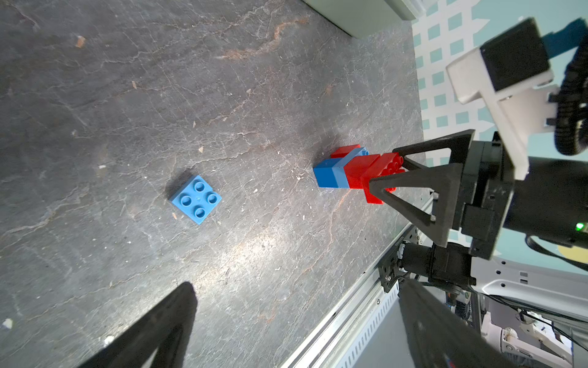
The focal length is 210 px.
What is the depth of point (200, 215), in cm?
18.9
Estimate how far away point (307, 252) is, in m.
0.305
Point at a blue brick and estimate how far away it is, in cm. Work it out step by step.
Location: (194, 198)
Edge pixels: (182, 186), (209, 212)
Size in pixels = √((209 - 182)² + (212 - 186)²) = 37 px
True size ≈ 3.3 cm
Depth = focal length × true size / size in pixels = 210 × 3.3 / 37 = 18.7 cm
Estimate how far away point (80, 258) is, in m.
0.153
